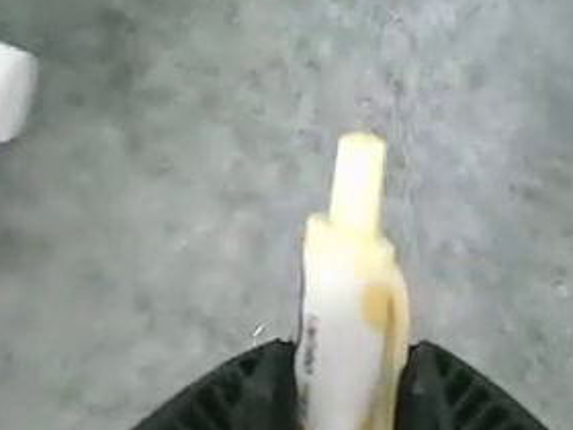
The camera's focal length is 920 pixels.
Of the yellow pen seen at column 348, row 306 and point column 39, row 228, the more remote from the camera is point column 39, row 228.
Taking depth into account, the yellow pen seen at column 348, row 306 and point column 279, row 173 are 8 cm apart.
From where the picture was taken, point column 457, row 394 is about 12 cm away.
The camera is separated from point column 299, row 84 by 20 cm.
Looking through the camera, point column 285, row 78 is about 20 cm away.
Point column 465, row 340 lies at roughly 21 cm from the camera.
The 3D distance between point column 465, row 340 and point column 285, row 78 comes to 7 cm.
